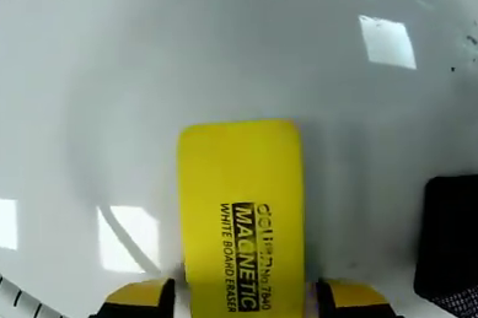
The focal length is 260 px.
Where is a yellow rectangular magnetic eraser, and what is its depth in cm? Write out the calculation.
Pixel: (241, 170)
Opposite edges: (185, 248), (302, 241)
Size in the image = √((302 - 185)² + (248 - 241)²) = 117 px
Physical size ≈ 4.3 cm
Depth = focal length · physical size / size in the image = 260 · 4.3 / 117 = 9.6 cm
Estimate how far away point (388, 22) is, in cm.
13.3
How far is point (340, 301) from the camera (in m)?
0.08
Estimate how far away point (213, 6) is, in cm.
13.5
